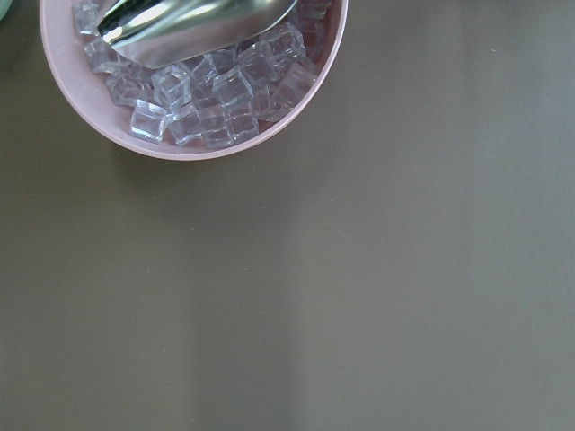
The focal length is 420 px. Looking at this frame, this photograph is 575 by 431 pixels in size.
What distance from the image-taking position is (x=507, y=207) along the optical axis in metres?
0.33

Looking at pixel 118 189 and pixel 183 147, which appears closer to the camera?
pixel 183 147

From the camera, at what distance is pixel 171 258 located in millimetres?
355

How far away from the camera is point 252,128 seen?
300 millimetres

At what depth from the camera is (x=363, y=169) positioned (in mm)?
337

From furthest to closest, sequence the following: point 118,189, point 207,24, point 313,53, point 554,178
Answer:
point 118,189
point 554,178
point 313,53
point 207,24

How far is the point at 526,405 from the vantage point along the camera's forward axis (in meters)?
0.33

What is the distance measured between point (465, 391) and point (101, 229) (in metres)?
0.33

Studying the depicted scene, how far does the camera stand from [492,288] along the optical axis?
328 millimetres

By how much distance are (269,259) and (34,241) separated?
0.21 m

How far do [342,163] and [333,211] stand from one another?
4.0 centimetres

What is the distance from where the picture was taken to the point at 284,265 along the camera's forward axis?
34.5 centimetres

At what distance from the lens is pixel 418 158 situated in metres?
0.33

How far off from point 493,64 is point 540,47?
0.04 metres

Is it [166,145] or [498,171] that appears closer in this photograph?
[166,145]

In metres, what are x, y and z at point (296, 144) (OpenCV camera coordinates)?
(0.007, -0.058, 0.343)

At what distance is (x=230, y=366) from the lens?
351mm

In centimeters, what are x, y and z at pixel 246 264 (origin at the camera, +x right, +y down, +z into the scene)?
(-3.5, 4.2, 34.9)

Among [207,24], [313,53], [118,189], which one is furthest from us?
[118,189]

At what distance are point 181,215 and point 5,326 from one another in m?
0.19

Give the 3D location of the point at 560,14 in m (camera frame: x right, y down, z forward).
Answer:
(0.211, -0.155, 0.321)

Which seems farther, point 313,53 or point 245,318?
point 245,318

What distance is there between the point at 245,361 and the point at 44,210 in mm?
221
